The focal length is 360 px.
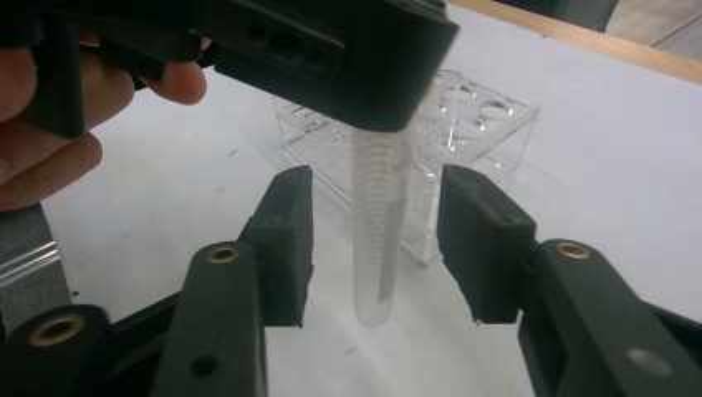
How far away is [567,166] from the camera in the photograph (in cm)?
26.1

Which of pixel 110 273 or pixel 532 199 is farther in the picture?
pixel 532 199

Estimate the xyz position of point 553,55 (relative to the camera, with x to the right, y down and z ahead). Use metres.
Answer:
(0.212, -0.150, 0.374)

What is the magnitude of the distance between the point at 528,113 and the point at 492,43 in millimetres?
253

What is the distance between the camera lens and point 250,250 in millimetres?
72

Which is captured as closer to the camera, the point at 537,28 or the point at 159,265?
the point at 159,265

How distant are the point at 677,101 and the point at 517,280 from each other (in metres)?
0.351

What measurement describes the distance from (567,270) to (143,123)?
35.1cm

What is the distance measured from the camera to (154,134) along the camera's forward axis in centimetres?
30.9

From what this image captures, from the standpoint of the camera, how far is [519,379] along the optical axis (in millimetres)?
167

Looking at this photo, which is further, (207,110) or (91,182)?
(207,110)

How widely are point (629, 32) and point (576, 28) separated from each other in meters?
1.988

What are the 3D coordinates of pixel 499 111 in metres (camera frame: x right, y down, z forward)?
(0.079, -0.046, 0.192)

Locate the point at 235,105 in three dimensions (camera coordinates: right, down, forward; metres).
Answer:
(-0.107, -0.087, 0.336)

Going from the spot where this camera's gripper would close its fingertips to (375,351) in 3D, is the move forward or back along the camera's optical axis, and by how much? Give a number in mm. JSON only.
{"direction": "forward", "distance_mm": 66}

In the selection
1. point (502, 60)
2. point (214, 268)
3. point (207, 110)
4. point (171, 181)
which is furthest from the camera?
point (502, 60)

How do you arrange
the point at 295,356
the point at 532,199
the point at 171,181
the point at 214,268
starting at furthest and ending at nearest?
the point at 171,181 → the point at 532,199 → the point at 295,356 → the point at 214,268

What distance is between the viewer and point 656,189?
24.2cm

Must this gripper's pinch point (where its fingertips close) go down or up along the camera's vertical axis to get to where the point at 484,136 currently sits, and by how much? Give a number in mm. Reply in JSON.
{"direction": "up", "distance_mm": 37}

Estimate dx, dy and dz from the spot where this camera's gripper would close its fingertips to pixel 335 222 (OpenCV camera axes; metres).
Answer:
(-0.019, 0.009, 0.123)

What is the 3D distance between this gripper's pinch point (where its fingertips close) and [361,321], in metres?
0.095

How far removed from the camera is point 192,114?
1.076 ft

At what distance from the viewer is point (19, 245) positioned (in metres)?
1.098

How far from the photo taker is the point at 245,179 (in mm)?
267

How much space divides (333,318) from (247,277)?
0.136m

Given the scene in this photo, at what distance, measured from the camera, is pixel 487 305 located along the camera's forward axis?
8.1 cm

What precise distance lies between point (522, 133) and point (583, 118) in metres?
0.061
